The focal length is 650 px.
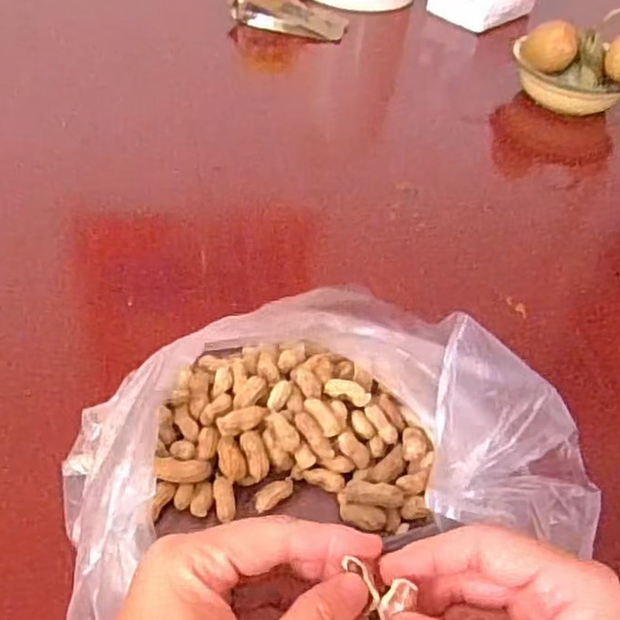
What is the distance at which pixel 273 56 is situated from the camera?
2.994ft

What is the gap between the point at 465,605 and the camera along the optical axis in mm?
258

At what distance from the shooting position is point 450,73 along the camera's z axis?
0.900 meters

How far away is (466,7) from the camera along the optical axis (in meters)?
0.836

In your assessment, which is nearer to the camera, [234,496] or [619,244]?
[234,496]

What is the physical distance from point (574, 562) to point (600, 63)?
0.602 m

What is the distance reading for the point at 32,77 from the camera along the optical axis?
2.852ft

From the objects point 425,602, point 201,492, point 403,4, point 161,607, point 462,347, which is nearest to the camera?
point 161,607

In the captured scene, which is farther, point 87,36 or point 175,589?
point 87,36

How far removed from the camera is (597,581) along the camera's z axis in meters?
0.227

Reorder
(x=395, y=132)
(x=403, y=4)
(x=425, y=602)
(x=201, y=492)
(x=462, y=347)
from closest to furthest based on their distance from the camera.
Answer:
1. (x=425, y=602)
2. (x=462, y=347)
3. (x=201, y=492)
4. (x=403, y=4)
5. (x=395, y=132)

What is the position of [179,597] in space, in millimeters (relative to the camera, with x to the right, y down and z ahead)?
(-44, 98, 213)

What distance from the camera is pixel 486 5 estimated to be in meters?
0.829

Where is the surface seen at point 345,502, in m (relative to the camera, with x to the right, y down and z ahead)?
(0.019, 0.104, 0.342)

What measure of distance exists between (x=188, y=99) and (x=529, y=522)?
2.672ft

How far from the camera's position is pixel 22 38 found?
891 millimetres

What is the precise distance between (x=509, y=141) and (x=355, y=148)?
0.289 m

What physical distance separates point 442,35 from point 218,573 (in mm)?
818

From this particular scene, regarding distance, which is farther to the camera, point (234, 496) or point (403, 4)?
point (403, 4)

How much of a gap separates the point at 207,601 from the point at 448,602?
4.03 inches

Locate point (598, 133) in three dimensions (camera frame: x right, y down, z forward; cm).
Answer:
(31.2, -18.9, 72.6)

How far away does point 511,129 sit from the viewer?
75.4 cm

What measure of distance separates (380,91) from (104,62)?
38.7 centimetres
